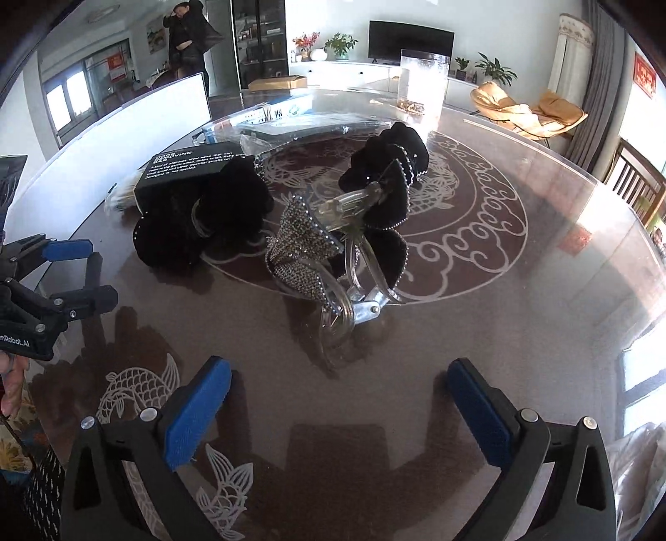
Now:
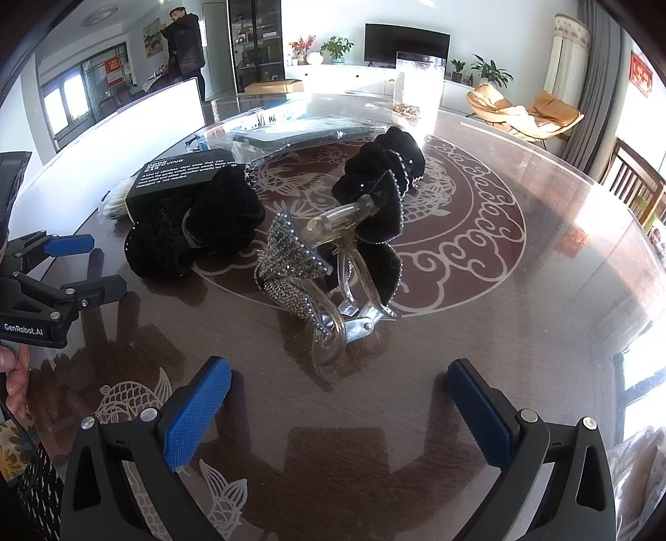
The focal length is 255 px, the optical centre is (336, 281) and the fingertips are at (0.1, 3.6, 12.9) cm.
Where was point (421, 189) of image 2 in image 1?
[425, 183]
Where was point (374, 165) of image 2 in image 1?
[379, 159]
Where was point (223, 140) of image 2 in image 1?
[231, 133]
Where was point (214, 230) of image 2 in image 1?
[224, 219]
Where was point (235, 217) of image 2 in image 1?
[245, 205]
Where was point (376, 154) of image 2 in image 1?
[381, 148]
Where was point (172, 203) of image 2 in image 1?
[181, 193]
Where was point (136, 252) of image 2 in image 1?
[145, 241]
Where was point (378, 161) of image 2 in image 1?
[383, 155]
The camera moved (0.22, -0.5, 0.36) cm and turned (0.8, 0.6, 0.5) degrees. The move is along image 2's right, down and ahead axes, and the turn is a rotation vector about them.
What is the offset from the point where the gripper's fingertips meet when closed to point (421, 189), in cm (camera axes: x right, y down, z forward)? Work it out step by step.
Same point in image 1: (425, 183)
Lens distortion: too large to triangulate
Estimated depth ≈ 21.6 cm
Right of the camera ≈ 7.8 cm
Down from the camera ≈ -8.4 cm
Offset = (right, down, depth) - fingertips = (7.8, -8.4, 21.6) - (0.1, 3.6, 12.9) = (7.7, -12.0, 8.7) cm
Would the fingertips close on that exact spot? no
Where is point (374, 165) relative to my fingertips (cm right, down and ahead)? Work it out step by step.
Same point in image 1: (379, 159)
Lens distortion: small
Without the rotation = (379, 159) rotated by (-0.8, -0.6, -0.5) degrees = (375, 163)
Parallax in y = 163 - 165 = -2 px, too small to triangulate
Estimated depth ≈ 17.0 cm
Right of the camera ≈ 2.8 cm
Down from the camera ≈ -8.4 cm
Offset = (right, down, depth) - fingertips = (2.8, -8.4, 17.0) - (0.1, 3.6, 12.9) = (2.7, -12.0, 4.1) cm
Would the fingertips close on that exact spot? no
